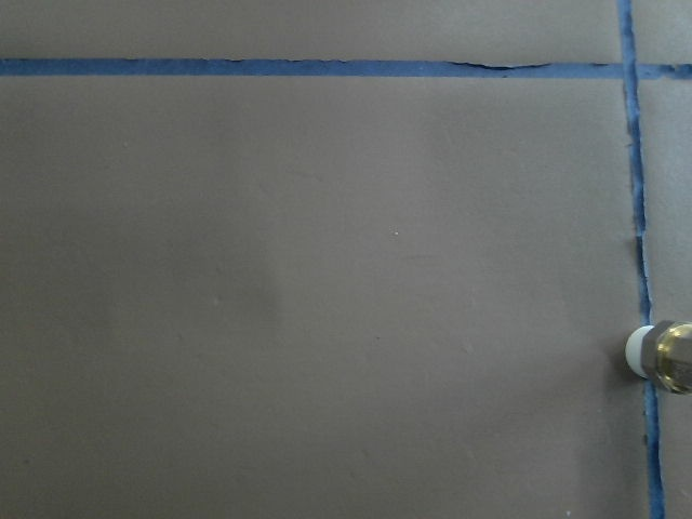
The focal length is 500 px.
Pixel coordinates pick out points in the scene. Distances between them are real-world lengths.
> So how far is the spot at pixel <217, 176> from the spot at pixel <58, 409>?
6.1in
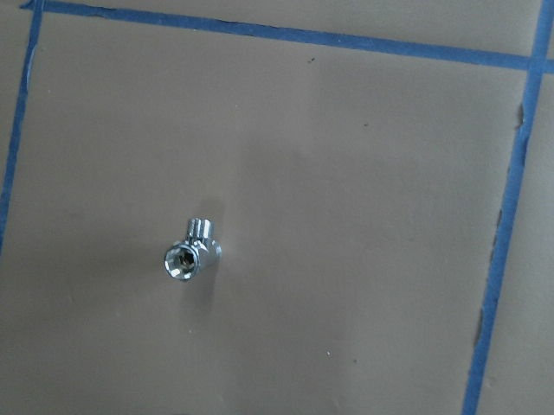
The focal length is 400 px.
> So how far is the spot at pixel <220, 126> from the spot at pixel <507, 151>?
8.4in
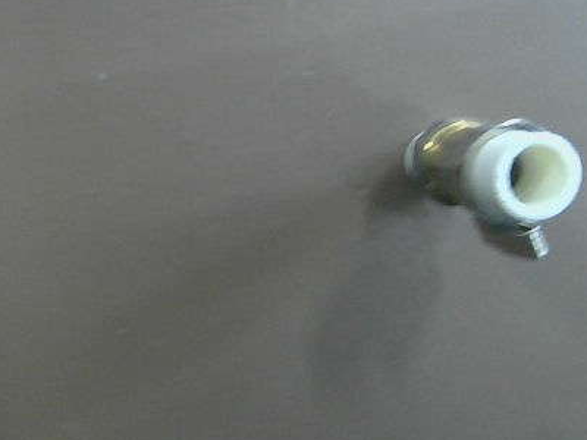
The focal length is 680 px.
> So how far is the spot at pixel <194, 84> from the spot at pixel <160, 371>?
5.6in
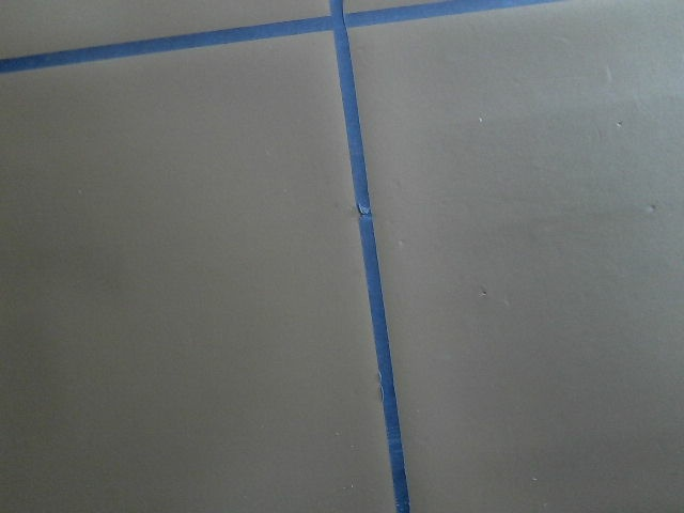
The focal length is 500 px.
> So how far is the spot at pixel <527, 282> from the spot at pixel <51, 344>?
13.3in
